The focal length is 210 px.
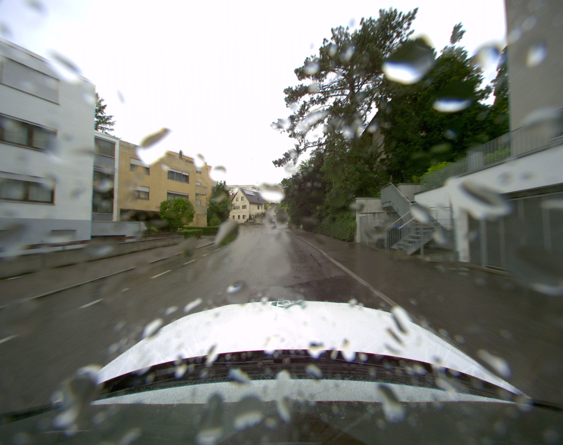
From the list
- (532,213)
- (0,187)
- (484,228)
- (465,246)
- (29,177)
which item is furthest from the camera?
(29,177)

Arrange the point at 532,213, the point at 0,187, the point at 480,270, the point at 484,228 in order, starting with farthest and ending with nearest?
the point at 0,187 → the point at 484,228 → the point at 480,270 → the point at 532,213

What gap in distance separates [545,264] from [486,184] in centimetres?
268

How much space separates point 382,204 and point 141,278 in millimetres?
12584

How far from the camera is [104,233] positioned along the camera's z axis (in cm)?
1633

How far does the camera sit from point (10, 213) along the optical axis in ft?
33.5

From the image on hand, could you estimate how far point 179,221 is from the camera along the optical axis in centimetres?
1816

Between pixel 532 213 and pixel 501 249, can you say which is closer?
pixel 532 213

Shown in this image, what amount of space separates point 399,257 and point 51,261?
11847 mm

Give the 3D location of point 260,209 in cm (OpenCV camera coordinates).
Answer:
(-861, -405, 7157)

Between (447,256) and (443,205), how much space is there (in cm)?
269

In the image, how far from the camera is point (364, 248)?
1070 cm

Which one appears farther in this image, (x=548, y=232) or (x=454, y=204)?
(x=454, y=204)

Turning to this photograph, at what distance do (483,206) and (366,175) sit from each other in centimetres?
873

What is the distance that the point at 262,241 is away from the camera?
1721 centimetres

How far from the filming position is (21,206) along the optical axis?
10.5 meters

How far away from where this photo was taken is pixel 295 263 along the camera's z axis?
25.8ft

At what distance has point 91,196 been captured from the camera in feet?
42.3

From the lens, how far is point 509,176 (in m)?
6.08

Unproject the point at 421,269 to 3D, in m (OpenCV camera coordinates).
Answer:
(4.22, 1.47, 6.51)

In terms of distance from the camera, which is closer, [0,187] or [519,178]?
[519,178]

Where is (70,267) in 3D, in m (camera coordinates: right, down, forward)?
(-7.13, 1.51, 6.99)

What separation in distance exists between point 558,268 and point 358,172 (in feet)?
37.1
